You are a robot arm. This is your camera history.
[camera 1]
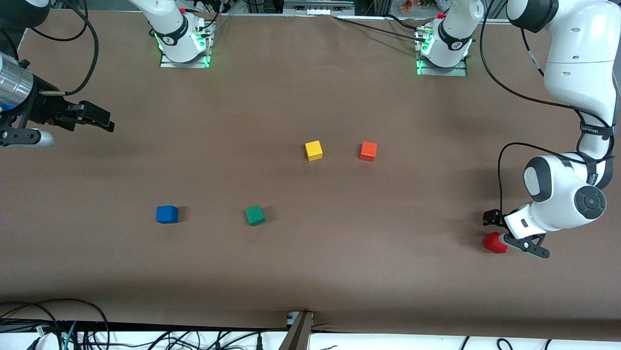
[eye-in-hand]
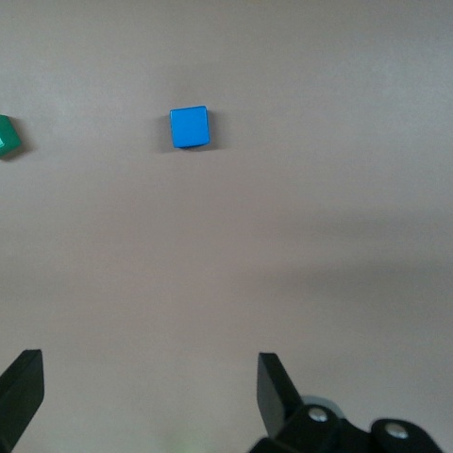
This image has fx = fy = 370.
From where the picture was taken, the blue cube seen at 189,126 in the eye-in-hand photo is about 48.6 cm away.
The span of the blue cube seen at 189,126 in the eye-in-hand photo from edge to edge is 5.1 cm.
